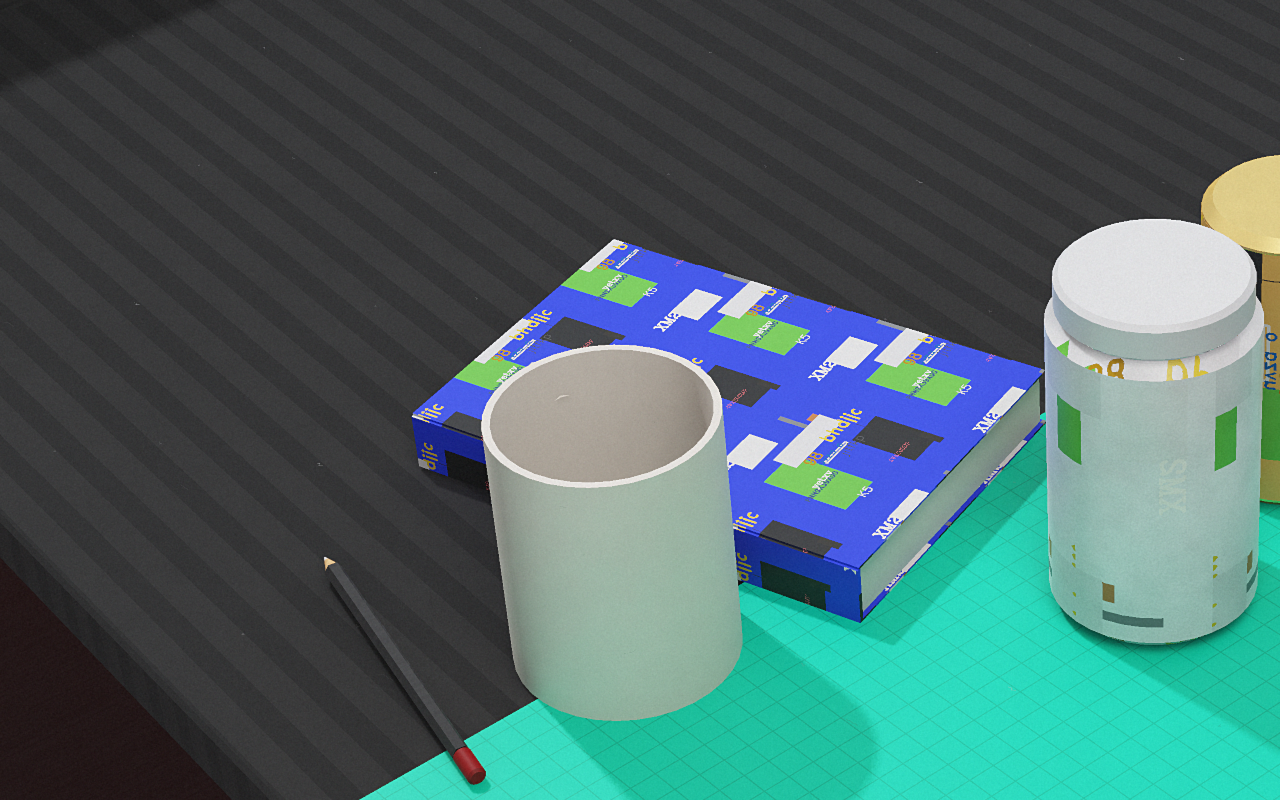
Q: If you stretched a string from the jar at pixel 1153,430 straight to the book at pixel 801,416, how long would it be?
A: approximately 0.2 meters
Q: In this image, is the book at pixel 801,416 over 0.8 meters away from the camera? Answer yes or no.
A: yes
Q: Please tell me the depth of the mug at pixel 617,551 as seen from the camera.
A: approximately 1.2 meters
